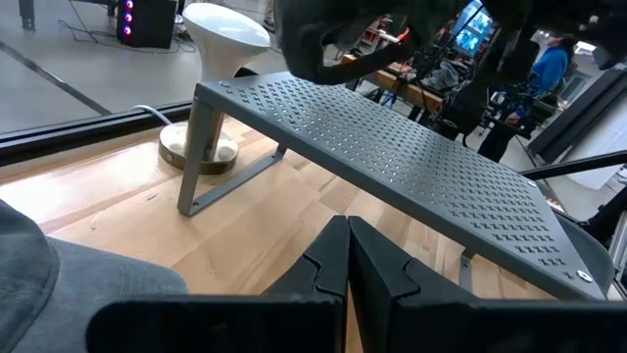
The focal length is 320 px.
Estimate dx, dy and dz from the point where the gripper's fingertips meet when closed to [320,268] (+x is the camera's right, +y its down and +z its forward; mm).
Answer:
(-9, 0, -41)

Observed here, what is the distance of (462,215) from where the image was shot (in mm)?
234

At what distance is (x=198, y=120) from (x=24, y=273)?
0.153m

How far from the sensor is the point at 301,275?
0.066 meters

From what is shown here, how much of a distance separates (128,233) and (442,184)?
0.279 meters

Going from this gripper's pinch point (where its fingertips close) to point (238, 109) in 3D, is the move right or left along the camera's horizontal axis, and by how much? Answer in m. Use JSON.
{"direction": "left", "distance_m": 0.070}

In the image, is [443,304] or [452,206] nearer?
[443,304]

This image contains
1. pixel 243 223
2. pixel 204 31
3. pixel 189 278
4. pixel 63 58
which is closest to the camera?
pixel 189 278

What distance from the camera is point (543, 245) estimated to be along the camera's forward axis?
240 mm

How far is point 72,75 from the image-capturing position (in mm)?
2250

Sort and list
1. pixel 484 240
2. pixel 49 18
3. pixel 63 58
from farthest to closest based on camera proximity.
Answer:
1. pixel 49 18
2. pixel 63 58
3. pixel 484 240

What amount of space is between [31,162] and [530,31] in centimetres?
53.2

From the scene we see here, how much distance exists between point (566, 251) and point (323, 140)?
0.682ft

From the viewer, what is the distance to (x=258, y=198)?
1.298 feet

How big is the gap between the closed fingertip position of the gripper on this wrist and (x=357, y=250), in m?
0.026

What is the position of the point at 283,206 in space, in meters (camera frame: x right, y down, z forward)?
(-0.040, 0.034, 0.401)

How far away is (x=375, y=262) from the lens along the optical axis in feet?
0.237

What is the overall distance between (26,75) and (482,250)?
2835mm

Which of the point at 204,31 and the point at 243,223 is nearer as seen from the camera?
the point at 204,31

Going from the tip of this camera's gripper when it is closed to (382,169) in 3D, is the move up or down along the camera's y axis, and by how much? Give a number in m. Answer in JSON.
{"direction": "up", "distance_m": 0.027}

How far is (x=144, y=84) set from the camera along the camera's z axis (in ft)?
8.274

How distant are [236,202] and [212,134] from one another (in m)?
0.097

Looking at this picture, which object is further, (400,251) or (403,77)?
(403,77)

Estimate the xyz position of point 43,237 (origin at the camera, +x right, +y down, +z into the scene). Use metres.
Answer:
(-0.172, 0.037, 0.199)

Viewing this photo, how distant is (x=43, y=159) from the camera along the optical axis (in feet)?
1.048

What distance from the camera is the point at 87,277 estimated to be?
8.19 inches

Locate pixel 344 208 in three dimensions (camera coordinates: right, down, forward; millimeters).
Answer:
(40, 41, 446)
